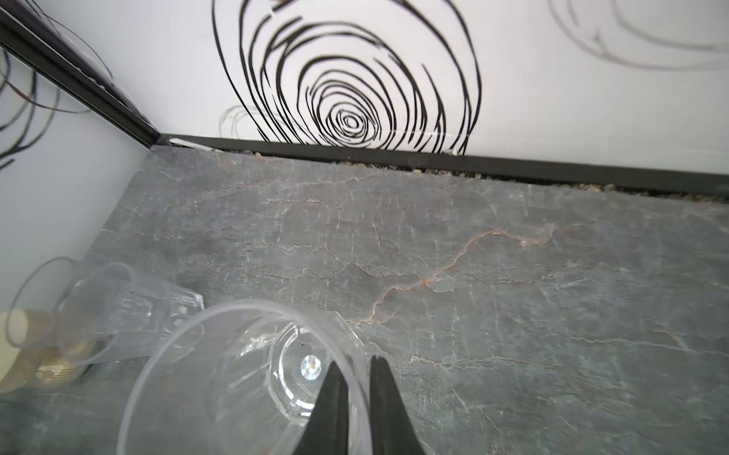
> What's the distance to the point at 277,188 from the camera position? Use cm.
34.7
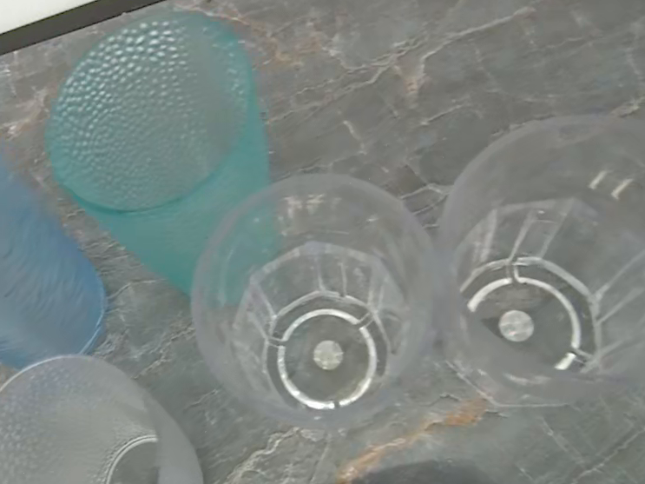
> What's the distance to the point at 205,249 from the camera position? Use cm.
21.4
